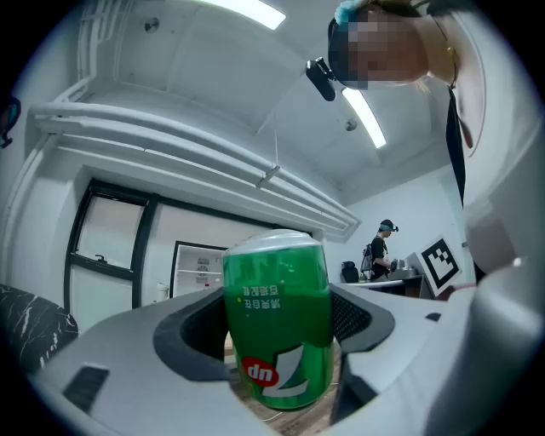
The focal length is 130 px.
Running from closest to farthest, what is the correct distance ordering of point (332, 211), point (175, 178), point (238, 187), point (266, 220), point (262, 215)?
1. point (175, 178)
2. point (238, 187)
3. point (262, 215)
4. point (266, 220)
5. point (332, 211)

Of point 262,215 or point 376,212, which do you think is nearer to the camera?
point 262,215

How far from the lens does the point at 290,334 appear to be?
6.5 centimetres

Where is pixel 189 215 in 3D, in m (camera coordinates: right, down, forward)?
(-1.021, -0.040, 1.391)

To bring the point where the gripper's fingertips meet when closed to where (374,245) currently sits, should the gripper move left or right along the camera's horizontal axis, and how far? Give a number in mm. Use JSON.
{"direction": "right", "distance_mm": 1355}

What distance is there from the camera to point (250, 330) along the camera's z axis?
0.069 meters

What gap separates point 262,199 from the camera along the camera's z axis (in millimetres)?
1711

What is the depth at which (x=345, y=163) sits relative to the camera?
257.9cm

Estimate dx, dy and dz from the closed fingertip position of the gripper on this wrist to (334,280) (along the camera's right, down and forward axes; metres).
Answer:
(1.129, 1.108, 2.052)

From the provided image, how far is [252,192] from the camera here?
160.5 cm

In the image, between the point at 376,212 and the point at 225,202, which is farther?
the point at 376,212

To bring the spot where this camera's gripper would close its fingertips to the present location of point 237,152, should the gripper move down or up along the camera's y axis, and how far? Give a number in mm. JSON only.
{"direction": "up", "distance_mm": 627}

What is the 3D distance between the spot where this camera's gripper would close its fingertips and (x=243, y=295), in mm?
45

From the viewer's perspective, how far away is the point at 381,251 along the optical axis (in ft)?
4.497

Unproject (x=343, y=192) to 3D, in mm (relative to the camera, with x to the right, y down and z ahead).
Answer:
(1840, -697, 3118)

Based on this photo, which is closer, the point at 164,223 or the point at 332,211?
the point at 164,223

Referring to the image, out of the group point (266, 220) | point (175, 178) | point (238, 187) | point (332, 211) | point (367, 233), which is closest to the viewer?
point (175, 178)

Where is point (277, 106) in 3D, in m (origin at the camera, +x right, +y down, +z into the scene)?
(0.046, -1.589, 1.472)

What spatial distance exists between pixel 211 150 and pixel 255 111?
3.985 ft

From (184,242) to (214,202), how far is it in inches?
30.50

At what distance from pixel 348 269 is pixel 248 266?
2.937m

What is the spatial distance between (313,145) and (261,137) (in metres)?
1.018

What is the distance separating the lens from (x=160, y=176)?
3.356 feet

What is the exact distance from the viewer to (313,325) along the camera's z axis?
0.226 ft

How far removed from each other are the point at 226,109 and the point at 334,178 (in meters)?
2.815

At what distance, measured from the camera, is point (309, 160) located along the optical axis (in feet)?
8.442

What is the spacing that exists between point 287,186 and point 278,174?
0.287 m
